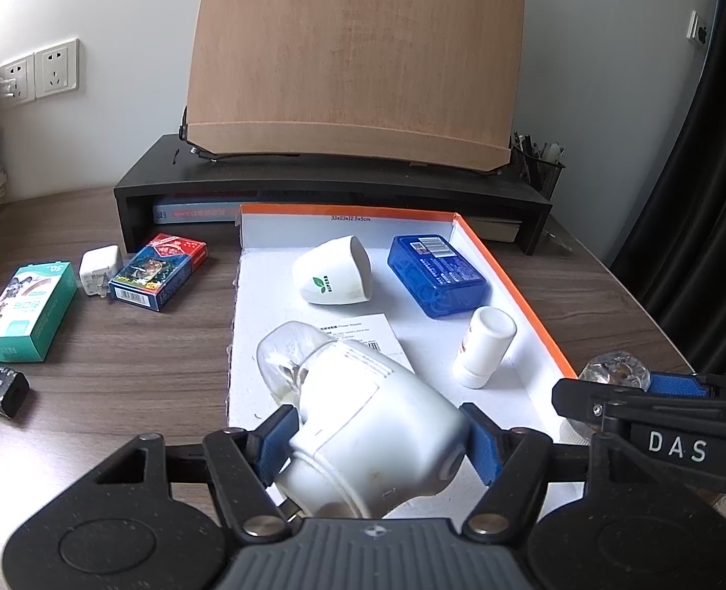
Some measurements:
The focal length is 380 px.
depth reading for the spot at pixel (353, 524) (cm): 5.9
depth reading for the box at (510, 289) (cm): 30.8
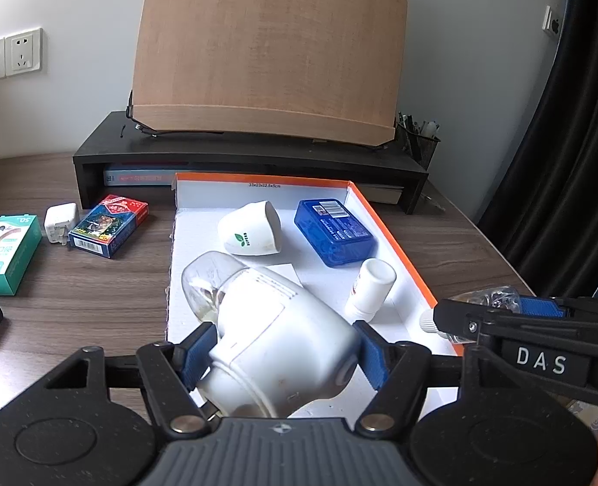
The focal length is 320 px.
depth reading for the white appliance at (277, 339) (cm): 11.1
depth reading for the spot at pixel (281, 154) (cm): 39.1
